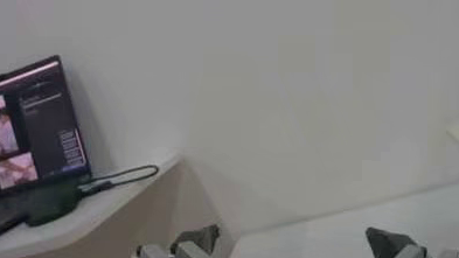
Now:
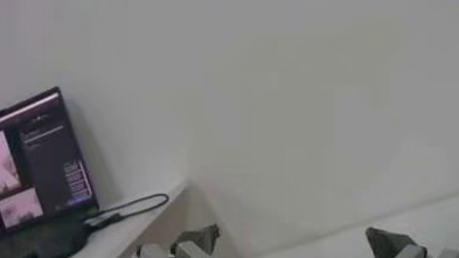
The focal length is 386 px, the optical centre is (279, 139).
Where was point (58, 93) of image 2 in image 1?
[58, 62]
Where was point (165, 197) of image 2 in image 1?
[155, 169]
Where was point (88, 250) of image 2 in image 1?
[77, 213]
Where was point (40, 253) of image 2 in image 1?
[32, 214]
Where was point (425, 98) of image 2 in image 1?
[416, 91]
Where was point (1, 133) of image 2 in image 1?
[1, 97]
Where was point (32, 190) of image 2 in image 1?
[28, 155]
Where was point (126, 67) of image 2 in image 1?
[127, 40]
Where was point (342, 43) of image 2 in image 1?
[339, 32]
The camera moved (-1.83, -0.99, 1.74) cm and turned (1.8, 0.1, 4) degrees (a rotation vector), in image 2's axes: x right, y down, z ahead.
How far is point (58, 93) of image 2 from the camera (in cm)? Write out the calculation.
In image 1: (58, 62)
Lens distortion: small
With the camera's turn undone = (58, 62) rotated by (-1.8, -0.1, -4) degrees = (54, 90)
Disparity in x = 54 − 58 = -4 px, too small to triangulate
Depth by eye ≈ 73.9 cm
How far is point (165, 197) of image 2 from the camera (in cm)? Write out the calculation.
In image 1: (155, 169)
Lens distortion: small
With the camera's turn undone = (155, 169) rotated by (-1.8, -0.1, -4) degrees = (157, 190)
Disparity in x = 157 − 165 = -8 px, too small to triangulate
Depth by eye ≈ 62.7 cm
